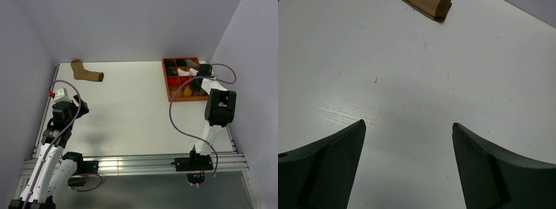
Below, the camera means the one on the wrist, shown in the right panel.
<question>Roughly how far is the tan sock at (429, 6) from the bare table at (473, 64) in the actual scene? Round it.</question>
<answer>7 inches</answer>
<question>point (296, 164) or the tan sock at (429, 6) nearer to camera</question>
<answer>point (296, 164)</answer>
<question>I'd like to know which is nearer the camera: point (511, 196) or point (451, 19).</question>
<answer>point (511, 196)</answer>
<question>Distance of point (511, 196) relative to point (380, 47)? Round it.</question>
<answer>14 inches</answer>
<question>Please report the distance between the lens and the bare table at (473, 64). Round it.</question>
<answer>17 inches</answer>
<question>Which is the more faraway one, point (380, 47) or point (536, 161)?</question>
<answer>point (380, 47)</answer>
